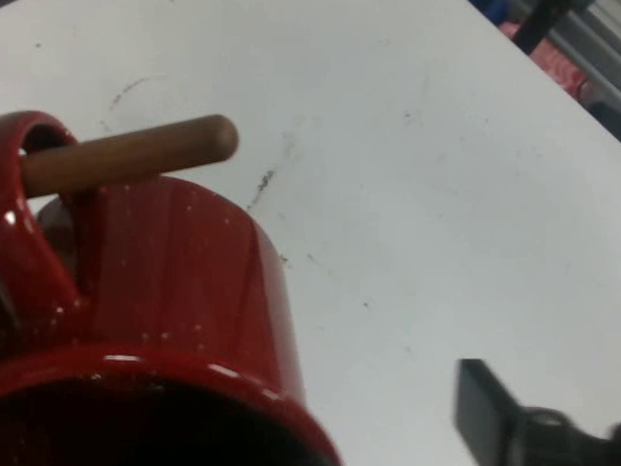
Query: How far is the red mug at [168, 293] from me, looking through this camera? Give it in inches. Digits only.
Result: 6.2
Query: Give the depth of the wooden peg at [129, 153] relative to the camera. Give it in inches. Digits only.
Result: 5.4
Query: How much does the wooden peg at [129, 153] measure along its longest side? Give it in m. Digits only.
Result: 0.046
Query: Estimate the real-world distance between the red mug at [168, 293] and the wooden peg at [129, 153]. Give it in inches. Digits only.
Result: 1.4
